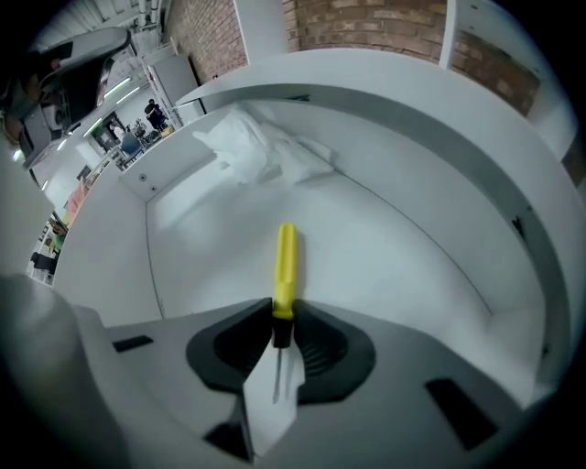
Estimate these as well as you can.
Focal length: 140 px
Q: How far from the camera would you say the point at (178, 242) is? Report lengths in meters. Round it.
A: 0.14 meters
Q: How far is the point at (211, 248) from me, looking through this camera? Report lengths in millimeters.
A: 134 millimeters
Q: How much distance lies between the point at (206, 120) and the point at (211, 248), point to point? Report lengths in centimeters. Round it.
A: 24 centimeters
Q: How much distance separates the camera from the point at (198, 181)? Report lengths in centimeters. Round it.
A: 20 centimeters
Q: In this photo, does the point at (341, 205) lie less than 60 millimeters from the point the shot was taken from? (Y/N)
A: N
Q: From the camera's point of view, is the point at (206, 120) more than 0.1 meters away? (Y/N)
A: Y
